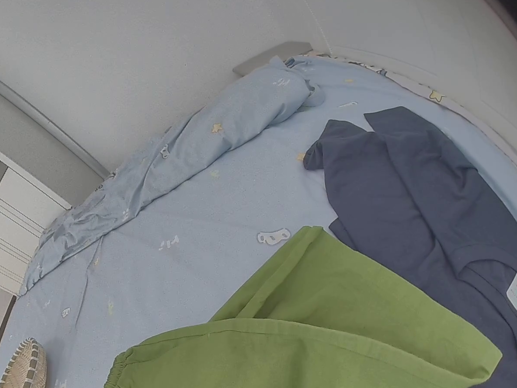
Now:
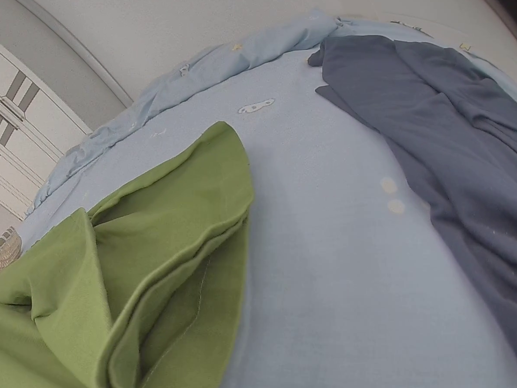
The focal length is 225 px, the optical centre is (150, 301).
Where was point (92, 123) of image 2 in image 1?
[70, 198]
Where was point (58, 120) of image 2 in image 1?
[32, 195]
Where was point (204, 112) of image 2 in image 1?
[216, 227]
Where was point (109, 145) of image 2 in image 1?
[103, 232]
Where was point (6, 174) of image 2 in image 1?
out of view
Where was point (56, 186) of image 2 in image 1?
[50, 270]
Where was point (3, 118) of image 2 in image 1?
out of view
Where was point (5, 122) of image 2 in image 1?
out of view
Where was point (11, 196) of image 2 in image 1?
out of view
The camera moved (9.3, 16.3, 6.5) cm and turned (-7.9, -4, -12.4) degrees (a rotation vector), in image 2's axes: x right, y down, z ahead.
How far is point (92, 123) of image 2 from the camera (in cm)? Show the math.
Same point in image 1: (70, 198)
Lens distortion: too large to triangulate
Depth ≈ 116.1 cm
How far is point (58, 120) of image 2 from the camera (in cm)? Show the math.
Same point in image 1: (32, 195)
Lens distortion: too large to triangulate
Depth ≈ 112.1 cm
